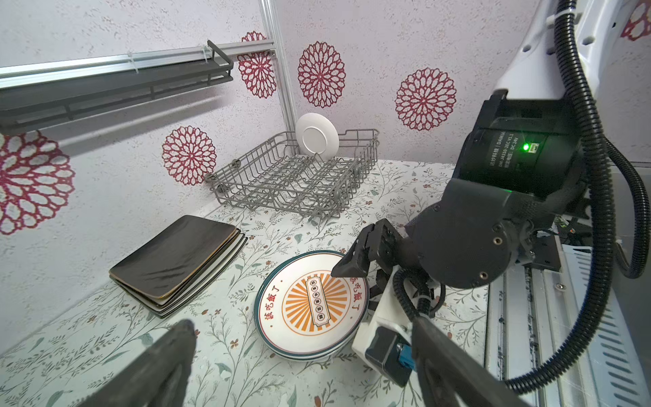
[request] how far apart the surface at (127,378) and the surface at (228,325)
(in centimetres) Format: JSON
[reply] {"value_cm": 36.9}
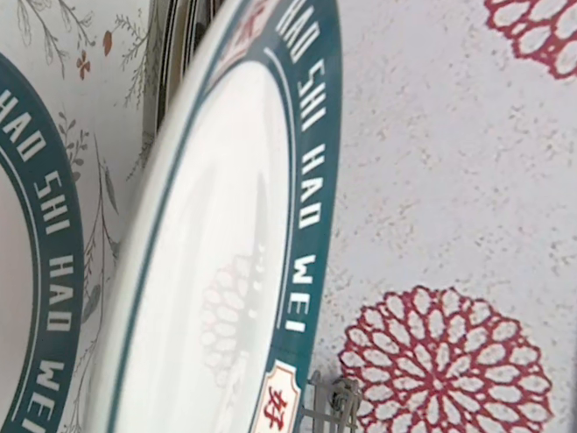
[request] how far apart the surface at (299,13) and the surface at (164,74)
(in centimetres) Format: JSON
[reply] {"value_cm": 16.9}
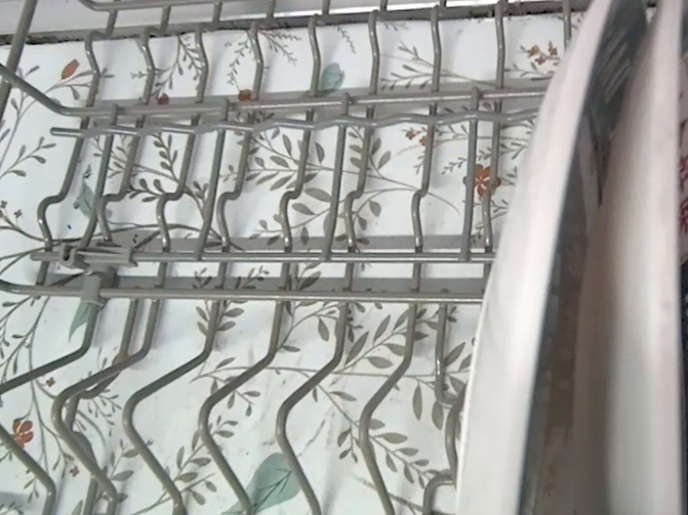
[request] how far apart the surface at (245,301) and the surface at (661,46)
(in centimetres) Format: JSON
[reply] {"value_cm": 22.8}
